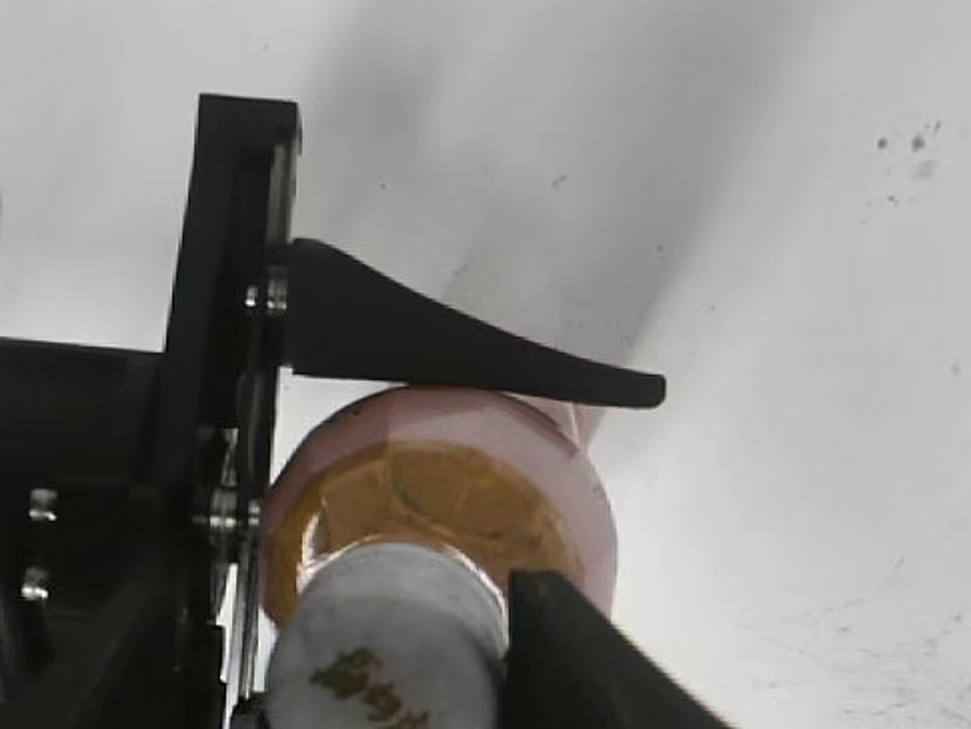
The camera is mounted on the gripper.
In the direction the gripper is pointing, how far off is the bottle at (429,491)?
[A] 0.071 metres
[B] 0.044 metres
B
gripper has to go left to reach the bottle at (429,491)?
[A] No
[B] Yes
A
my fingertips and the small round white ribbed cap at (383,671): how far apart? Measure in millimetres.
6 millimetres.
